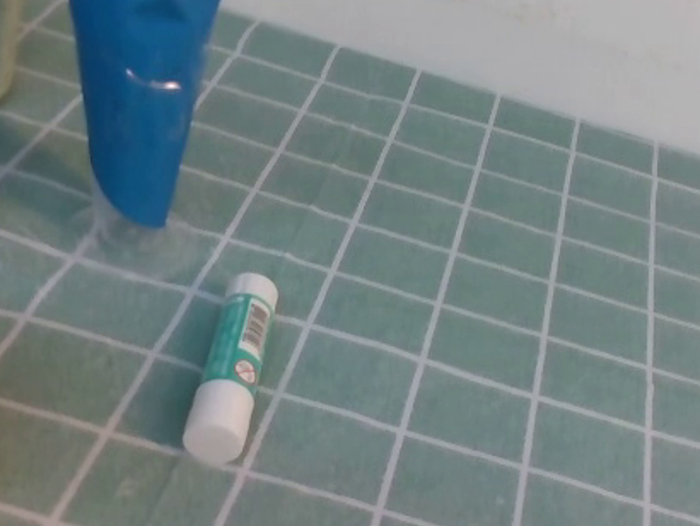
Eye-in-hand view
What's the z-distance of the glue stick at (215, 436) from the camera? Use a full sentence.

Looking through the camera, the glue stick at (215, 436) is about 14 inches away.

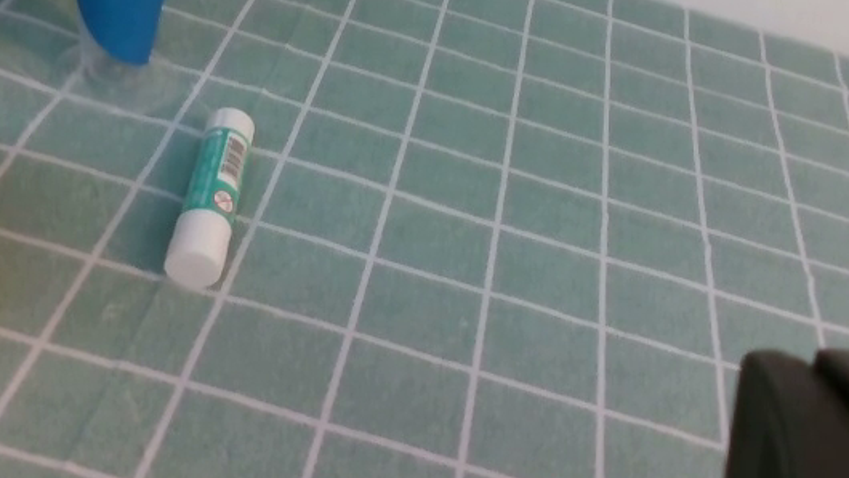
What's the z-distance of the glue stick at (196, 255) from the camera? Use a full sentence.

Looking through the camera, the glue stick at (196, 255) is about 14 inches away.

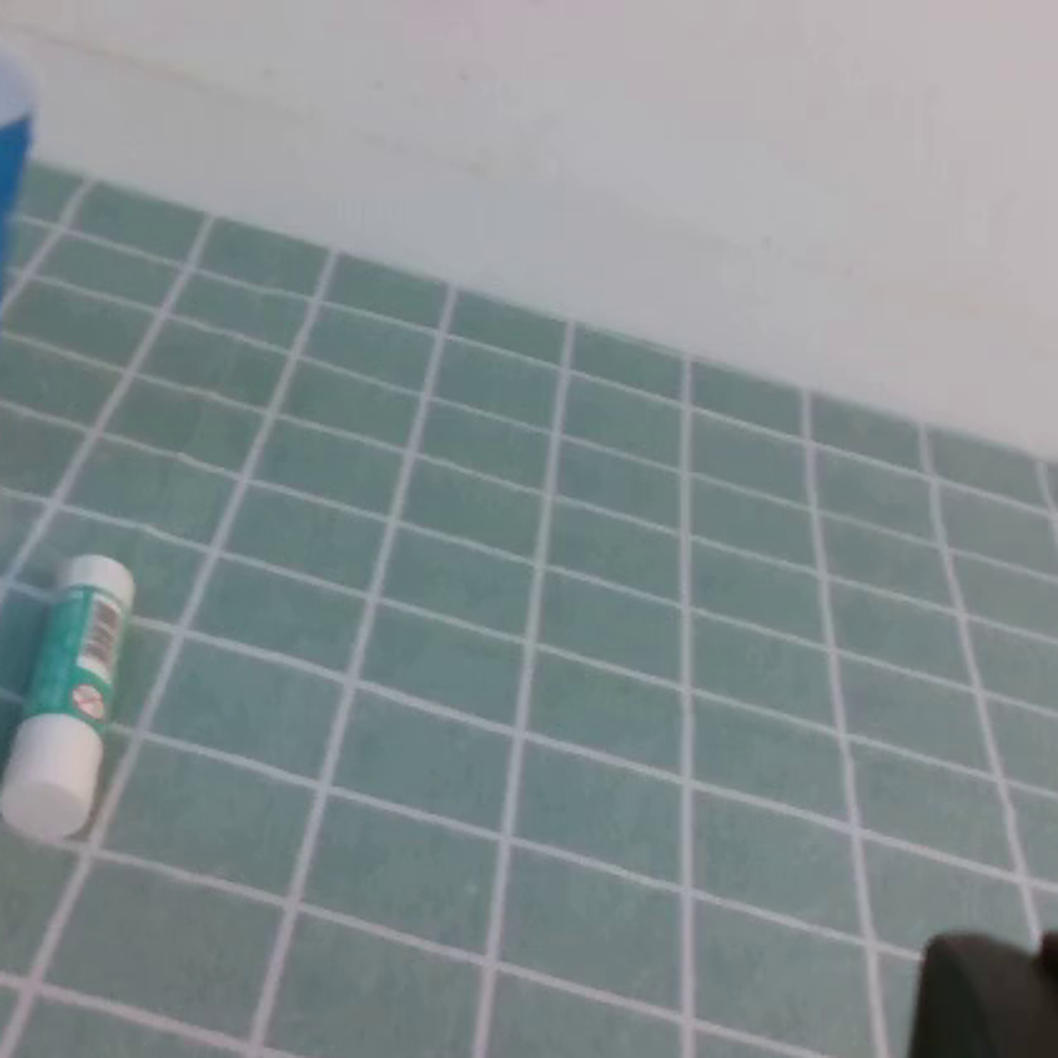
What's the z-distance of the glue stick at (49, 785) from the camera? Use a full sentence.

Looking through the camera, the glue stick at (49, 785) is about 14 inches away.

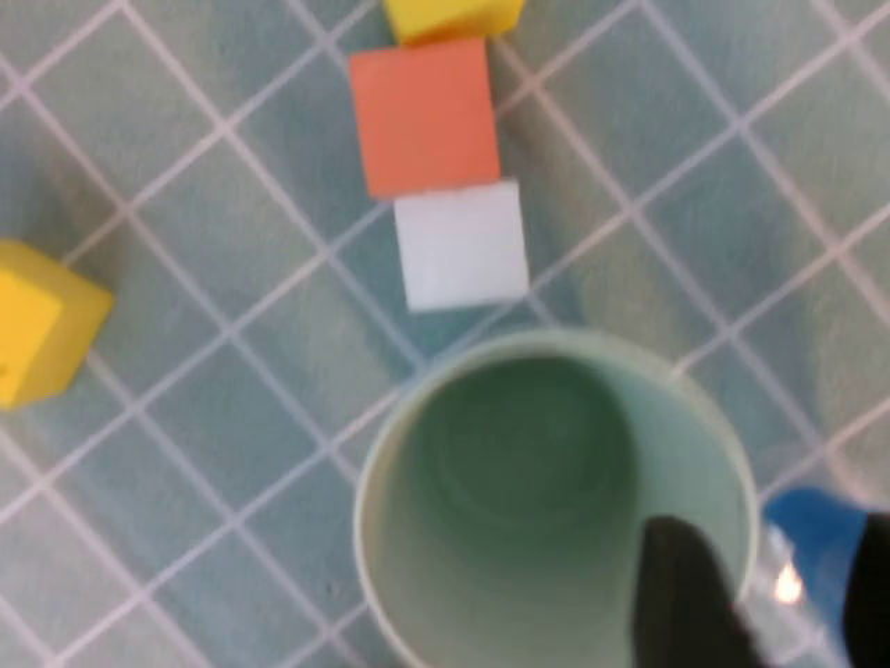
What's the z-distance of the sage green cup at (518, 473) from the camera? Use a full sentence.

Looking through the camera, the sage green cup at (518, 473) is about 10 inches away.

